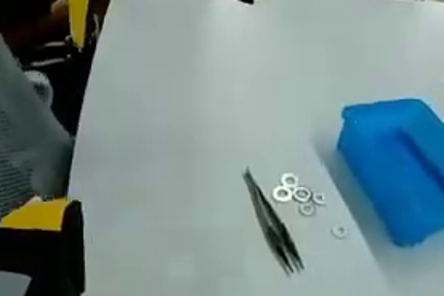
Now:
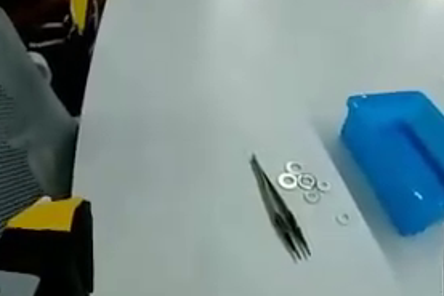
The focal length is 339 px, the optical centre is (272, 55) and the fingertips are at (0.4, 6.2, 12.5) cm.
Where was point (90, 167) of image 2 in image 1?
[86, 184]
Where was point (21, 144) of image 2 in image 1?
[21, 164]
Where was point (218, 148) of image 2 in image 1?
[213, 164]
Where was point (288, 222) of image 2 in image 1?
[281, 236]
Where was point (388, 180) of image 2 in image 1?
[386, 190]
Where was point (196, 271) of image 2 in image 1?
[187, 286]
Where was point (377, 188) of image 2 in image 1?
[374, 198]
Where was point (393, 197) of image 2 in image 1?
[391, 208]
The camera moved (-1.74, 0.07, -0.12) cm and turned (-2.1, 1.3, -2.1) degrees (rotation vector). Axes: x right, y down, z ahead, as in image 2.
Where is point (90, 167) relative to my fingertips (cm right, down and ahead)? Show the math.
Same point in image 1: (86, 184)
Lens distortion: too large to triangulate
Depth by eye ~ 27.9 cm
Right of the camera ~ -17.5 cm
Down from the camera ~ 10.8 cm
From the fingertips = (right, down, depth) - fingertips = (-17.5, 10.8, 27.9) - (0.4, 6.2, 12.5) = (-17.9, 4.6, 15.4) cm
Would the fingertips close on that exact spot? no
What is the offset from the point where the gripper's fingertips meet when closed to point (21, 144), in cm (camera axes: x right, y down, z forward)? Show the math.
Same point in image 1: (21, 164)
Lens distortion: too large to triangulate
Depth by eye ~ 23.7 cm
Right of the camera ~ -22.8 cm
Down from the camera ~ 8.1 cm
From the fingertips = (right, down, depth) - fingertips = (-22.8, 8.1, 23.7) - (0.4, 6.2, 12.5) = (-23.2, 1.9, 11.2) cm
Would the fingertips close on that exact spot? no
